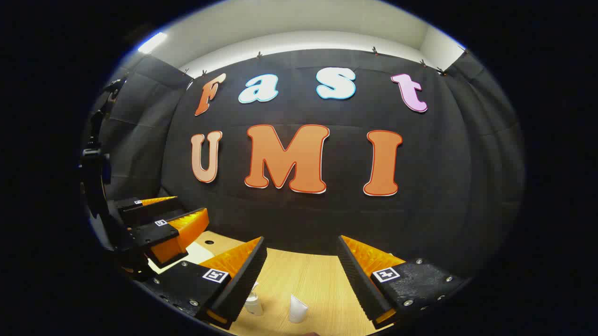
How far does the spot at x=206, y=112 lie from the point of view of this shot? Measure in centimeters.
70.6 centimeters
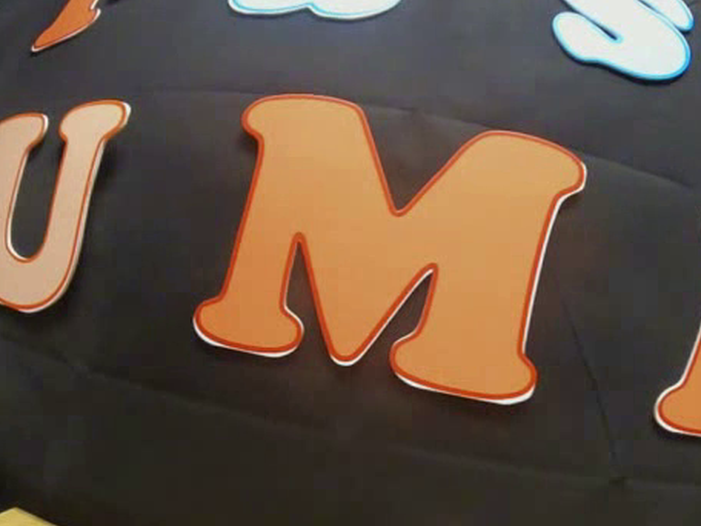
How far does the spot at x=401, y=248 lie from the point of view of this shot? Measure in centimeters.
44.3 centimeters
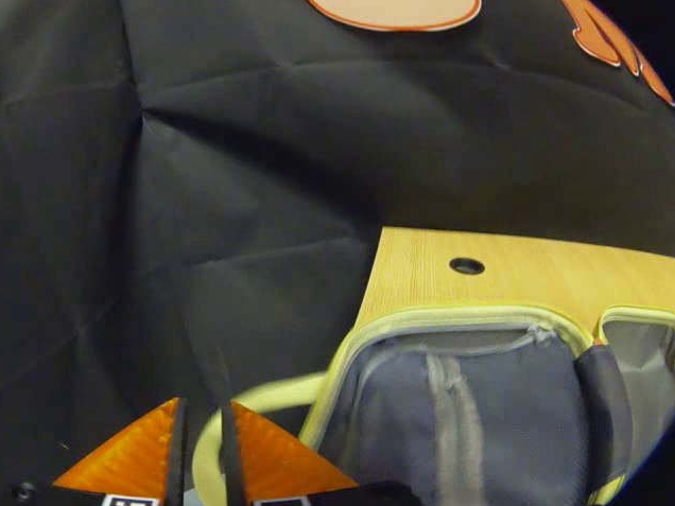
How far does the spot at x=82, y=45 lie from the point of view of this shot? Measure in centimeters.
34.2 centimeters
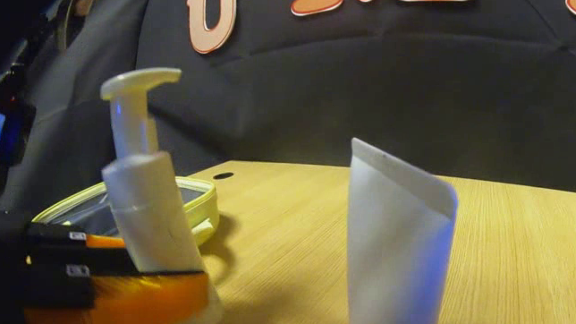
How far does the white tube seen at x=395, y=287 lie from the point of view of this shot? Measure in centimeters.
7.6 centimeters
